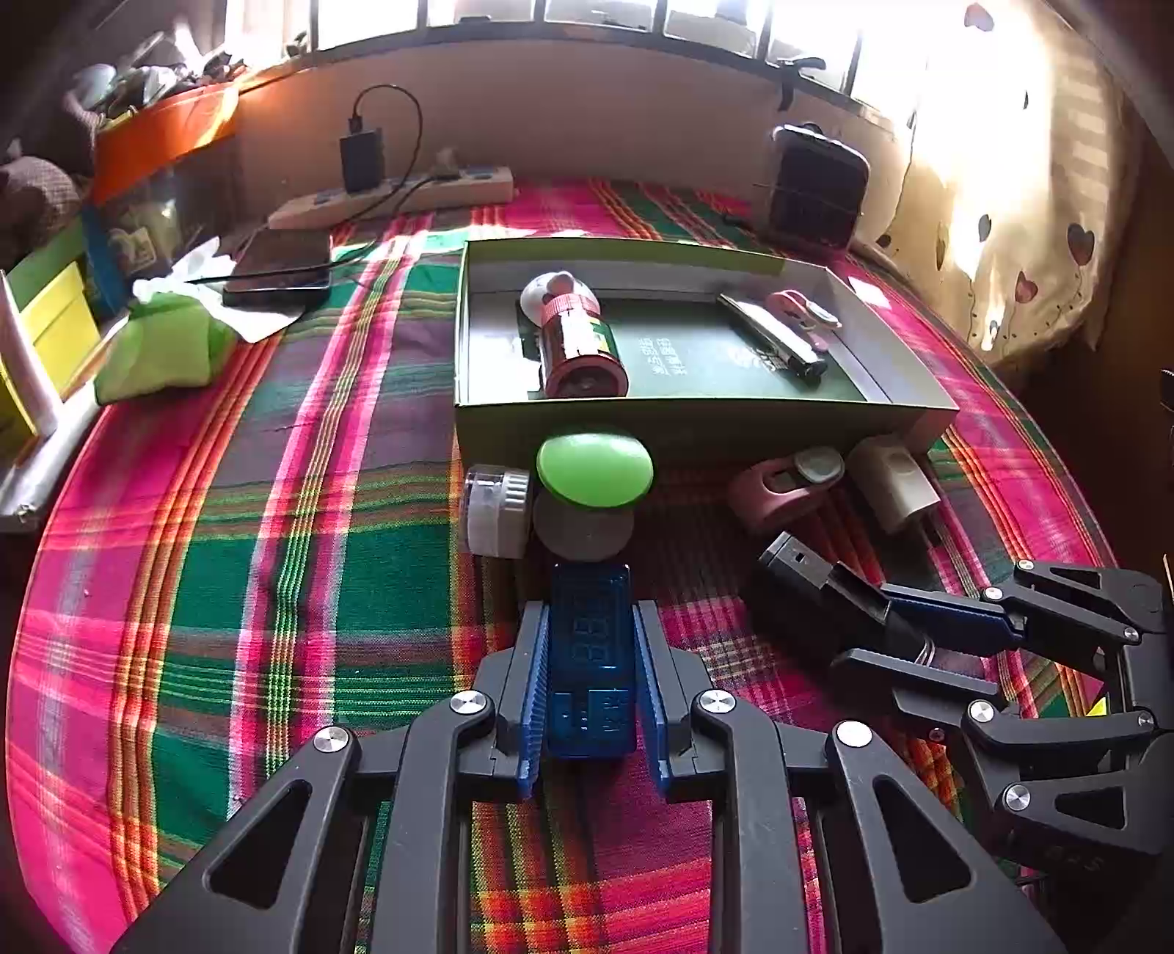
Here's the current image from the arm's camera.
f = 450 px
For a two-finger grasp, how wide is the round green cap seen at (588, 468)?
3.3 cm
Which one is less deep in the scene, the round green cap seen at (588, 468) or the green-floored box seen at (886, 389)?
the round green cap
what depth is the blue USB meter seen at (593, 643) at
11.7 cm
